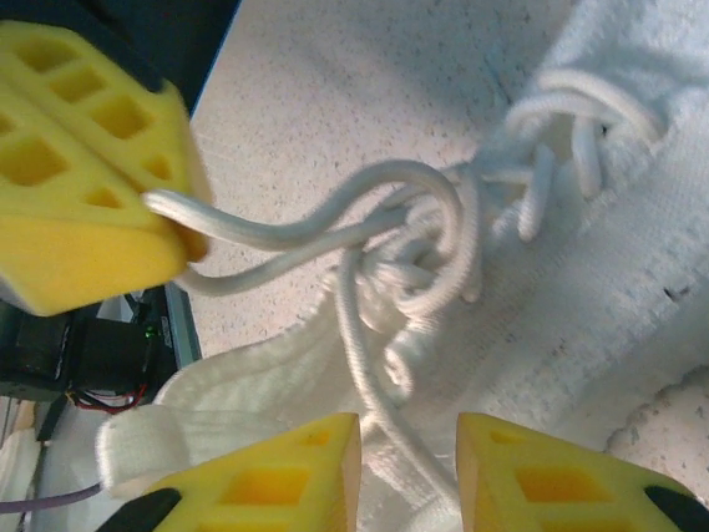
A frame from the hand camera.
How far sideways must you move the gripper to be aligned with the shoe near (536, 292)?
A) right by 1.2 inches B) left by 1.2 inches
A
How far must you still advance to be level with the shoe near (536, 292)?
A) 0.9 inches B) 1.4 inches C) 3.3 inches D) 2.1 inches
B
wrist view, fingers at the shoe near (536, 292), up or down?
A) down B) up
B
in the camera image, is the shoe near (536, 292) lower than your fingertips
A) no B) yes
A
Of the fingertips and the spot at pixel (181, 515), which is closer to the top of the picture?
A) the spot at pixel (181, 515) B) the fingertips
B
